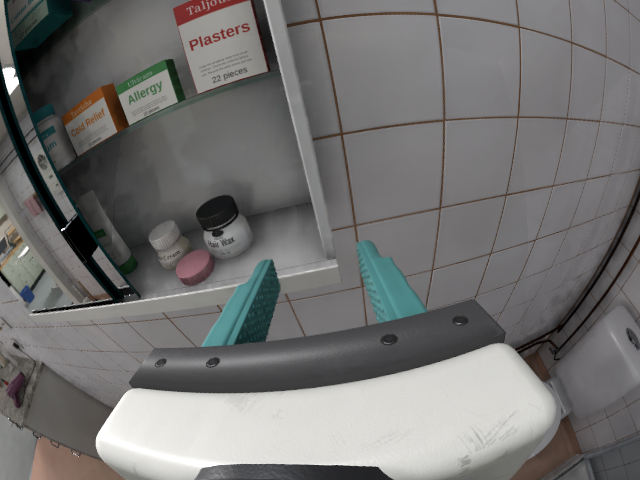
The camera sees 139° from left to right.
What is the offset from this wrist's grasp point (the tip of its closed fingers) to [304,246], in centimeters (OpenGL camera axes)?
(-1.6, 1.1, -12.5)

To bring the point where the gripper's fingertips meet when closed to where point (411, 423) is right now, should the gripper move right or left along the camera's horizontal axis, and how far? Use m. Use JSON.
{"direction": "right", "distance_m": 0.019}

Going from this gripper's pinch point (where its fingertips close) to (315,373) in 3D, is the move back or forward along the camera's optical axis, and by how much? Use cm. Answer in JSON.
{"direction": "back", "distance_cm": 12.7}

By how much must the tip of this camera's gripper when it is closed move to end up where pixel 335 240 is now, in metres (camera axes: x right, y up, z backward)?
(0.028, 0.018, -0.256)

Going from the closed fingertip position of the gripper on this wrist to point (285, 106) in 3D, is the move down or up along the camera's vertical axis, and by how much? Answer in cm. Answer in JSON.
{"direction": "up", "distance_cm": 18.2}

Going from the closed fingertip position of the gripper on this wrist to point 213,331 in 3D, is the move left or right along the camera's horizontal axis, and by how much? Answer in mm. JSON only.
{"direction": "left", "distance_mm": 44}

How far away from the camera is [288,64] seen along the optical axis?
0.163 metres

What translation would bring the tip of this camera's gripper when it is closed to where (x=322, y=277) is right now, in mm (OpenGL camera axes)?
(4, -19, -78)

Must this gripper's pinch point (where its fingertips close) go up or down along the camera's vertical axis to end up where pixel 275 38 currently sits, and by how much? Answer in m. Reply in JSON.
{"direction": "up", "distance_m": 0.163}

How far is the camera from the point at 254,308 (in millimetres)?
124

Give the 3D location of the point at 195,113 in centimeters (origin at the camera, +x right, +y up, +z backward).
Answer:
(-15.8, 16.0, -28.3)

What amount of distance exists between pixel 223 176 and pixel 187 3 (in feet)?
0.760

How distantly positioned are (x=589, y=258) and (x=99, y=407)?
2.788 meters

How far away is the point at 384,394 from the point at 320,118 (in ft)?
1.071

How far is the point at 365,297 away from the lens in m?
0.545

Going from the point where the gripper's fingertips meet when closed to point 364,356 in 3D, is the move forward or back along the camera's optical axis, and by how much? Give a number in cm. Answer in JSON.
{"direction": "back", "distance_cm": 12.4}

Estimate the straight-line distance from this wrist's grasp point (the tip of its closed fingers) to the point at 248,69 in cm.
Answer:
19.3

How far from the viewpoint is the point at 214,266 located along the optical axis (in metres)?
0.311

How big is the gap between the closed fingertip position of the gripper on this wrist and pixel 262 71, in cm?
18.8

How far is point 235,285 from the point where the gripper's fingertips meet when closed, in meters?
0.117
